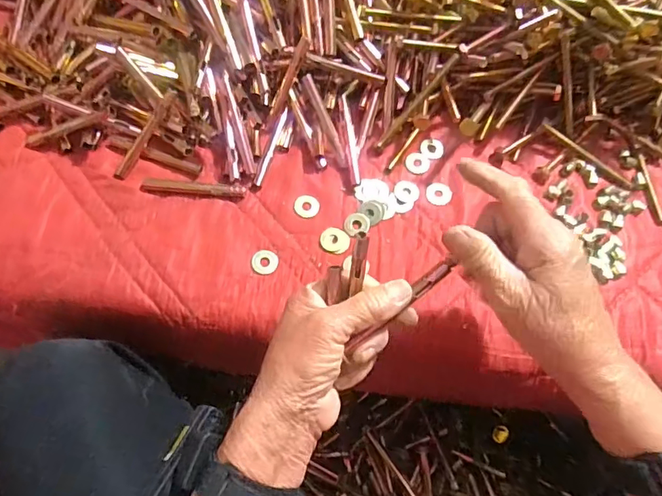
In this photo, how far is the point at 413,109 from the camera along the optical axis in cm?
44.8

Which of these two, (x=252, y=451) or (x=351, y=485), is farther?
(x=351, y=485)

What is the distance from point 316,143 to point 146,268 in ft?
0.598

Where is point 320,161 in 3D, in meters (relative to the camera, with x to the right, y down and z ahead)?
(-0.009, -0.078, 0.446)

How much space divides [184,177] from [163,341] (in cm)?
14.4

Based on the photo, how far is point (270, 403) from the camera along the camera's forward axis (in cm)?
28.9

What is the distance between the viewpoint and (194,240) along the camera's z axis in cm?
41.2

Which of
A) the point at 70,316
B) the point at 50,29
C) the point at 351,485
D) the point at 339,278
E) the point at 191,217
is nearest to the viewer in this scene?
the point at 339,278

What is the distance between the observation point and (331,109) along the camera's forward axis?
45.0 centimetres

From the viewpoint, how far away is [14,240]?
1.295 ft

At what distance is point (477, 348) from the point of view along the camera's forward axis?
39.9 centimetres

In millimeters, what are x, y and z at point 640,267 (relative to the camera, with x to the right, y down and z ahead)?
(264, 16, 433)

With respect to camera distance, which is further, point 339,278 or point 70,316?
point 70,316

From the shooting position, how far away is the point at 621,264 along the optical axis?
42.2cm

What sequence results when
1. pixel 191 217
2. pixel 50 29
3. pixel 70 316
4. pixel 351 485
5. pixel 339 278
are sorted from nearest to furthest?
pixel 339 278 < pixel 70 316 < pixel 191 217 < pixel 50 29 < pixel 351 485

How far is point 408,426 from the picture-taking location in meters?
0.616

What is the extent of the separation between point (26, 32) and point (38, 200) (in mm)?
186

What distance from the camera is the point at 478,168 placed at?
0.318 meters

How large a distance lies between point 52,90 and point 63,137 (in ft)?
0.149

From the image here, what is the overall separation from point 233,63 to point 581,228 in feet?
1.107

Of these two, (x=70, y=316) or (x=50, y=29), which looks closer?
(x=70, y=316)

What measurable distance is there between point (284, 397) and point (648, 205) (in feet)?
1.236

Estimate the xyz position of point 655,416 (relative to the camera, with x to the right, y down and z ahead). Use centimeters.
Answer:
(17.4, 9.0, 27.4)
